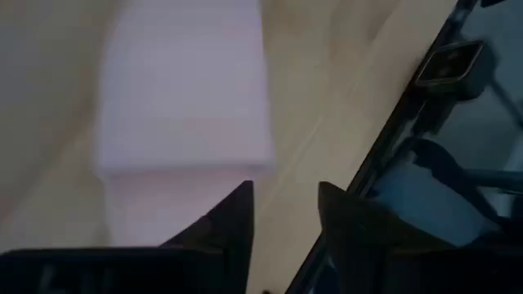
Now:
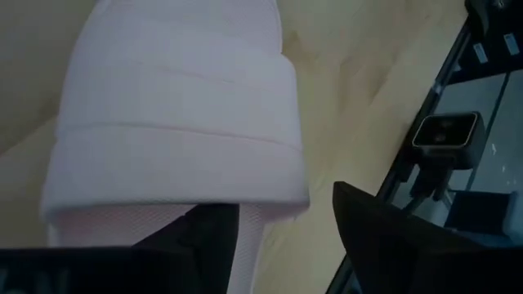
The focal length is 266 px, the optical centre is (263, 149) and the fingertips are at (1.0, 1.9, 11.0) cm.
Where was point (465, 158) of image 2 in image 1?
[466, 89]
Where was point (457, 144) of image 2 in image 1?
[457, 76]
